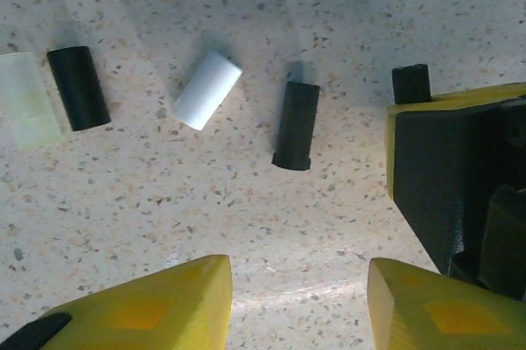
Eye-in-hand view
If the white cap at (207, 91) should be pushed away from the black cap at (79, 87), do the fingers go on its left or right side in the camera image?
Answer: Left
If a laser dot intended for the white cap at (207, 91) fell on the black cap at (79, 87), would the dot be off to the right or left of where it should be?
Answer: Left
